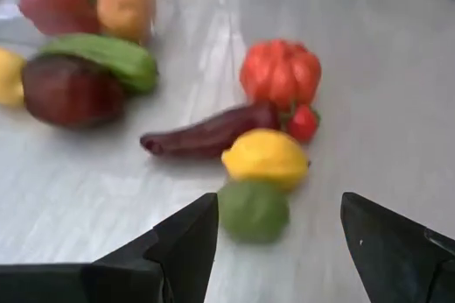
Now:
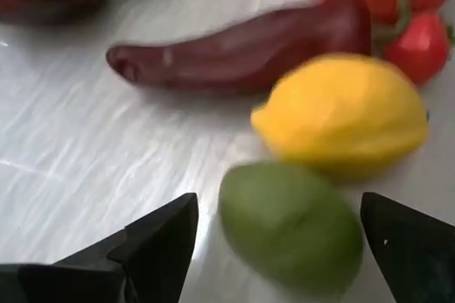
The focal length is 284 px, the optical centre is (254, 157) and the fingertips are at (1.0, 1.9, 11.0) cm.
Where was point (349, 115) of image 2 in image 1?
[270, 155]
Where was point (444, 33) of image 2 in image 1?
[313, 115]
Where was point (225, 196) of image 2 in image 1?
[221, 200]
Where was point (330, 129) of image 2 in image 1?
[261, 162]
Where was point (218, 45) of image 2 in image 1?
[204, 129]
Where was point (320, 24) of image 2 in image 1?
[253, 114]
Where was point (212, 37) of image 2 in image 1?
[201, 125]
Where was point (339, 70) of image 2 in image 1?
[263, 135]
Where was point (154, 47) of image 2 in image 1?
[169, 133]
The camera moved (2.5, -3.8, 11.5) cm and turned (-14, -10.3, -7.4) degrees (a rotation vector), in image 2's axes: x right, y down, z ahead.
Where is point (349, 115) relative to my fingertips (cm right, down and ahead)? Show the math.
Match in image 1: (270, 155)
Lens distortion: small
Without the rotation = (270, 155) rotated by (14, 10.3, 7.4) degrees = (329, 89)
Shift in y = 89 - 115 = -26 px
Pixels from centre = 89 - 157 = -68 px
Depth = (focal length × move down - pixels from centre × move ahead) / shift = (284 × (-3.8) - (-68) × 11.5) / (-26) = (-1079.2 - (-782)) / (-26) = -297.2 / (-26) = 11.4 cm
Right of the camera = (x - centre x) × depth / focal length = (349 - 254) × 11.4 / 284 = 3.8 cm
Down from the camera = (y - centre y) × depth / focal length = (115 - 157) × 11.4 / 284 = -1.7 cm
Offset = (right, down, depth) - fingertips = (3.8, -1.7, 11.4) - (1.0, 1.9, 11.0) = (2.8, -3.6, 0.4) cm
Between the fingers? no
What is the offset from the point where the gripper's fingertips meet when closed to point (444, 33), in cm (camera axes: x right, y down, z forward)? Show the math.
Match in image 1: (313, 115)
Lens distortion: small
Without the rotation = (313, 115) rotated by (14, 10.3, 7.4) degrees = (386, 48)
Shift in x = 386 - 444 = -58 px
Pixels from centre = 386 - 254 = 132 px
Depth = (focal length × move right - pixels from centre × move ahead) / shift = (284 × 2.5 - 132 × 11.5) / (-58) = (710 - 1518) / (-58) = -808 / (-58) = 13.9 cm
Right of the camera ≈ 9.4 cm
Down from the camera ≈ -6.2 cm
Offset = (right, down, depth) - fingertips = (9.4, -6.2, 13.9) - (1.0, 1.9, 11.0) = (8.4, -8.1, 2.9) cm
Between the fingers? no
